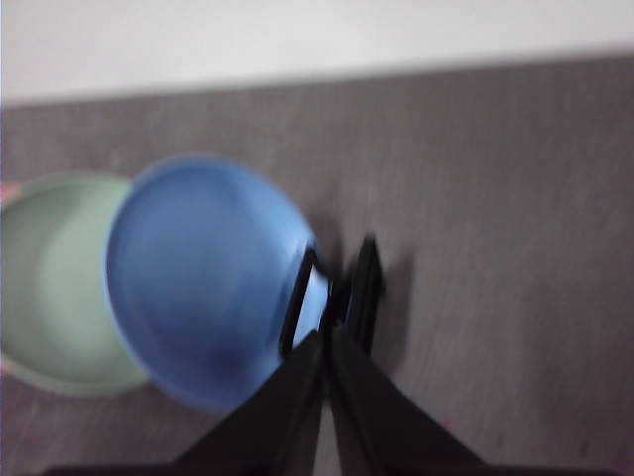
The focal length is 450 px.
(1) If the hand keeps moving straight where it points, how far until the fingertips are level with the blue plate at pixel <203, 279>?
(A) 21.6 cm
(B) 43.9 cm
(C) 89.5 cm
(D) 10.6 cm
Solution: (A)
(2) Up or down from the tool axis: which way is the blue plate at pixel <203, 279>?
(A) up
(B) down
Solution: (B)
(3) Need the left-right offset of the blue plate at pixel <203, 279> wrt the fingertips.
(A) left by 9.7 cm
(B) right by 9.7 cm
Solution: (A)
